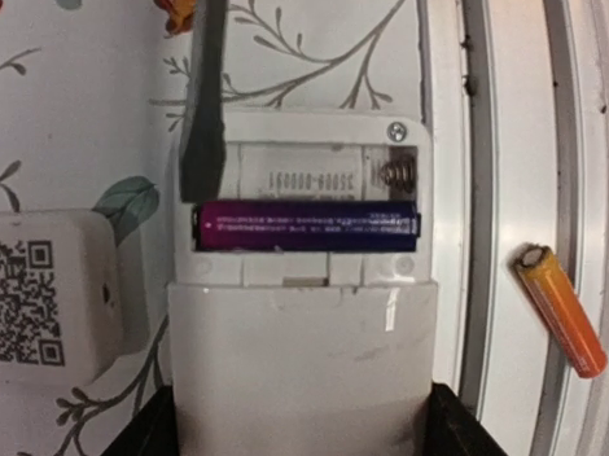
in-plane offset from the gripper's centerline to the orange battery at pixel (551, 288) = right: 6 centimeters / up: 2 centimeters
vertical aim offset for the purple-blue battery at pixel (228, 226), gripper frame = up: 4 centimeters
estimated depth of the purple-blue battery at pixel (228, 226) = 8 centimeters
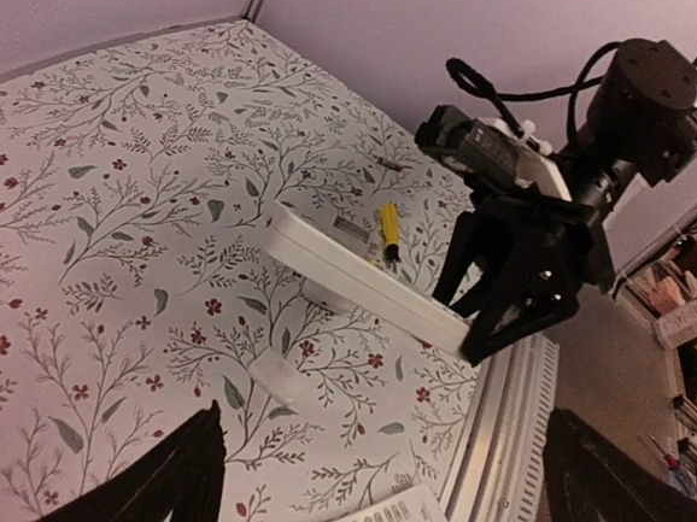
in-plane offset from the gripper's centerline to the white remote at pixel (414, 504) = right: 3 centimeters / down: 26 centimeters
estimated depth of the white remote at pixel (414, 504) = 30 centimeters
